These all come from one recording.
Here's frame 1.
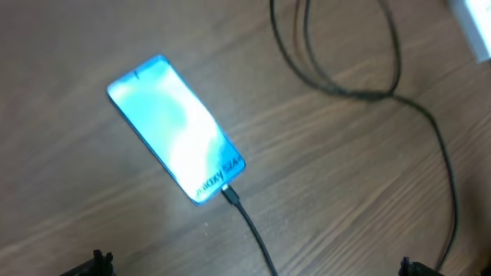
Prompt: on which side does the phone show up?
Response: left

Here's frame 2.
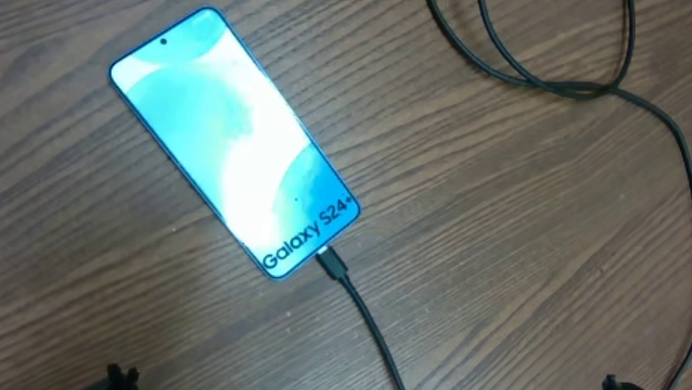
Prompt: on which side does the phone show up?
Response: left

